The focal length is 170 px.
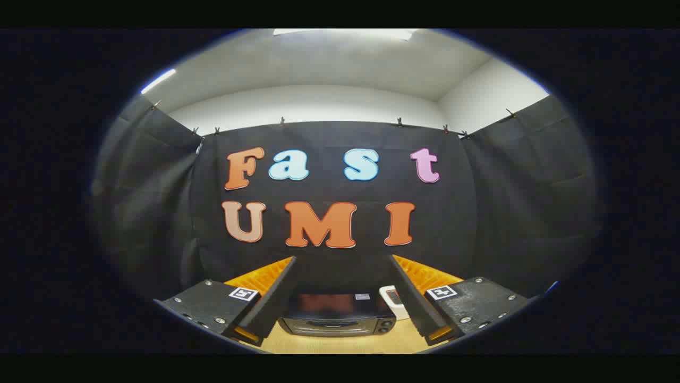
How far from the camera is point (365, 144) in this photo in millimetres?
1066

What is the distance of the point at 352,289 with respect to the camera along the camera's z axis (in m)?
0.902

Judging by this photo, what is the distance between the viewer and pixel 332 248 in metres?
0.942

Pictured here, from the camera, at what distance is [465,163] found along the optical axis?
43.47 inches

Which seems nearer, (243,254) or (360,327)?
(360,327)

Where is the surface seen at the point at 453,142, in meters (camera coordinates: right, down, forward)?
(0.876, -0.519, 1.126)

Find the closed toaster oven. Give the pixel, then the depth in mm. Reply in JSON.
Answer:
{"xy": [337, 318], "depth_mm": 468}

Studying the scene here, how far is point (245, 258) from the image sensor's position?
90.7 centimetres

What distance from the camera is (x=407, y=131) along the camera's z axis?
1.103 m

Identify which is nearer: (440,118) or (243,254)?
(243,254)

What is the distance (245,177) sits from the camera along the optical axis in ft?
3.206

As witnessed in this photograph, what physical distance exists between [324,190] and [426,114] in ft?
7.247

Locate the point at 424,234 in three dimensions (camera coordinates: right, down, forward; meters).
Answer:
(0.495, 0.253, 0.978)

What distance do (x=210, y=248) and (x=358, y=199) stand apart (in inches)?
42.82

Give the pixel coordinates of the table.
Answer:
[340,344]

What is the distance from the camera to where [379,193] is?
1.008m

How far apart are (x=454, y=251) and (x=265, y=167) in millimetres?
1400

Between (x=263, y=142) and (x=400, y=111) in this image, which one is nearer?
(x=263, y=142)

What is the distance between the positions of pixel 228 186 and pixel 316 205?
62.4cm
